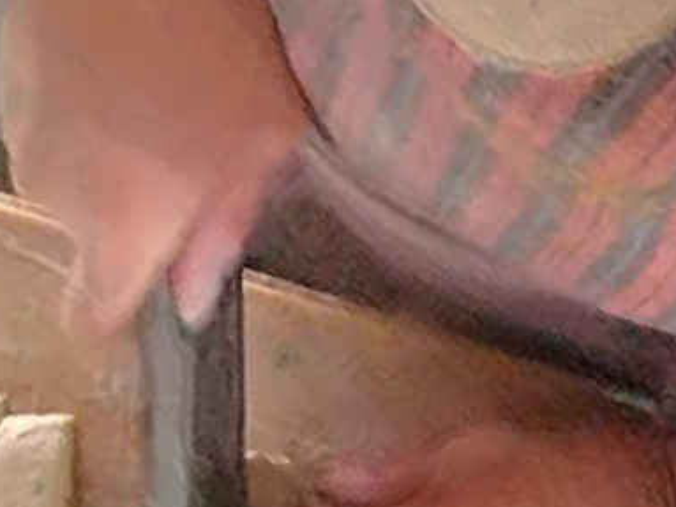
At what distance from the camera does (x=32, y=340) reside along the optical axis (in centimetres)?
38.3

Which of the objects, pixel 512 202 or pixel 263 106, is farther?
pixel 263 106

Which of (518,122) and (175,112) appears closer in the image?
(518,122)

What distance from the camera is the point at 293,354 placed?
1.228 ft

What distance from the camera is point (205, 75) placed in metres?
0.257

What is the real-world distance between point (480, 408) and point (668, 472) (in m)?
0.074

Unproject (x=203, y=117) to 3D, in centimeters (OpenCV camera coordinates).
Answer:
(-3.1, -3.2, 25.9)

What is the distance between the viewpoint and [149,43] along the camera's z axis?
0.823 ft

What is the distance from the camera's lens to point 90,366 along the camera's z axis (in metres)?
0.380

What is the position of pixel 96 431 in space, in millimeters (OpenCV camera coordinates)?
(-82, 61, 374)

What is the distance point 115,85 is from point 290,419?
5.98 inches

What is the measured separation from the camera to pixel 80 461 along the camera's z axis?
0.370 metres

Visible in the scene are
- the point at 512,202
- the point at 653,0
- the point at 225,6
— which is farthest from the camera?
the point at 225,6

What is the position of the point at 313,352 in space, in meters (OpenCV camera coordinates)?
(-0.008, 0.034, 0.375)

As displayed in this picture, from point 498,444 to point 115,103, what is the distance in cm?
15.1

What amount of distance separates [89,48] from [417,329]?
17.3 cm

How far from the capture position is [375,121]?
0.797 feet

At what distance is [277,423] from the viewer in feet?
1.196

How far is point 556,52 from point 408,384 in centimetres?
21.3

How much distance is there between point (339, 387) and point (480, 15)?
0.697ft

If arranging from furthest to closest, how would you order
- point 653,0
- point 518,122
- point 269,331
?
point 269,331 > point 518,122 > point 653,0

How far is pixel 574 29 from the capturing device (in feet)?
0.547
